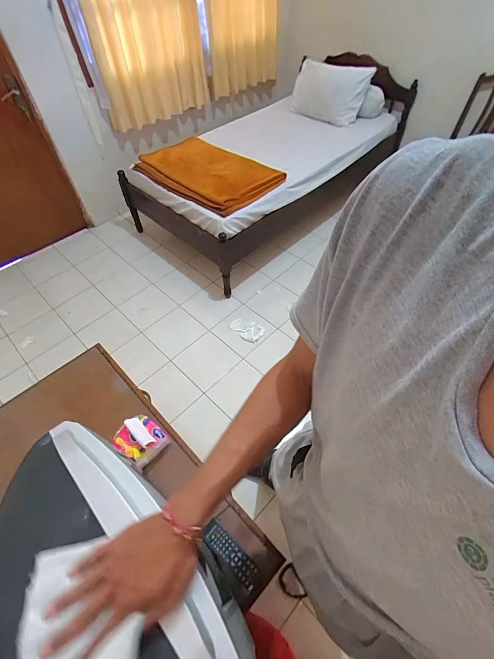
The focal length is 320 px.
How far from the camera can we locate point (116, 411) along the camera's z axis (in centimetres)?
92.7

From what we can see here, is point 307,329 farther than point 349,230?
Yes

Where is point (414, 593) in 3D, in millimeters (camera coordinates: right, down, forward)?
(133, 210, 251)

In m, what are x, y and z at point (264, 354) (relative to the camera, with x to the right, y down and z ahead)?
(0.099, 0.146, 1.815)

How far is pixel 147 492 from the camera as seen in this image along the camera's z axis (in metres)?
0.48

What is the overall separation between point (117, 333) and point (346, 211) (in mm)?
1820

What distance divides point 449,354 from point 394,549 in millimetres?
181

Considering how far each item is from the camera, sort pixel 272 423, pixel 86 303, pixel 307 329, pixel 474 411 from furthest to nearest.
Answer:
pixel 86 303 → pixel 272 423 → pixel 307 329 → pixel 474 411

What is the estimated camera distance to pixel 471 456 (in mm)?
182

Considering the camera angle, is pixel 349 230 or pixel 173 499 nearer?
pixel 349 230

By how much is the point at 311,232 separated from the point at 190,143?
104.8cm

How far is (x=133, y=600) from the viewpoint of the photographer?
1.128ft

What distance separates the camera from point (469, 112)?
210.6 cm

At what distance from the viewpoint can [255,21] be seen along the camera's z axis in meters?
2.13

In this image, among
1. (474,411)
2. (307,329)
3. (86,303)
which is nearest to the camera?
(474,411)

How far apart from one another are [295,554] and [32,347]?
192.4 centimetres

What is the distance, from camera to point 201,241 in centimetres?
188.9

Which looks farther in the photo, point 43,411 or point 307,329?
point 43,411

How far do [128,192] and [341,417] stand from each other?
2.42 metres

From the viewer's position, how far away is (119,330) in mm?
1892

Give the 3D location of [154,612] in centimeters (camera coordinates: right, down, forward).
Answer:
(-10.3, 31.6, 35.3)

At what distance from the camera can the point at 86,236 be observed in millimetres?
2492

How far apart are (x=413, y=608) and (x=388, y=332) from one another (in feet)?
0.74
